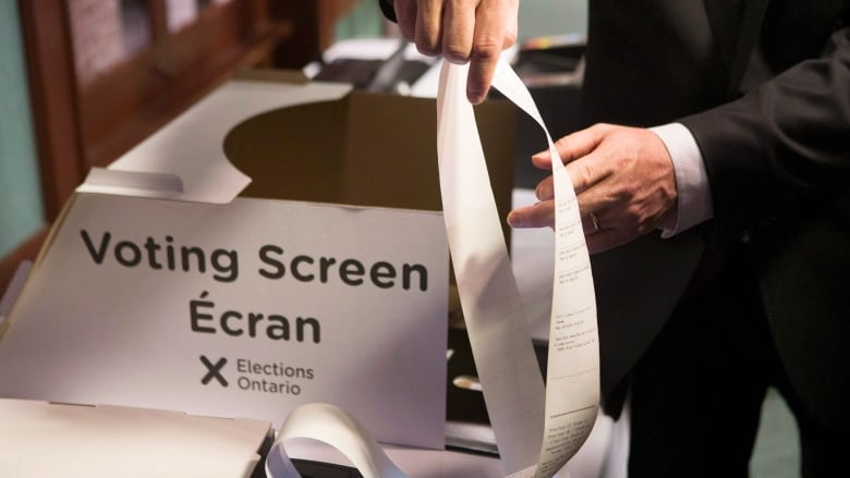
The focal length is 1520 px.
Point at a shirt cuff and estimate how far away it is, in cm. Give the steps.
Location: (685, 180)
Edges: (679, 123), (691, 225)
Apparent size = √((691 - 679)² + (225 - 123)²) = 103 px
Actual size ≈ 8.5 cm
Depth = focal length · actual size / apparent size = 1520 · 8.5 / 103 = 125.4 cm
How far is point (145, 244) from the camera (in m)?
1.172
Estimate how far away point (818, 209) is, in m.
1.335
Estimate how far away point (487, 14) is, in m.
1.068
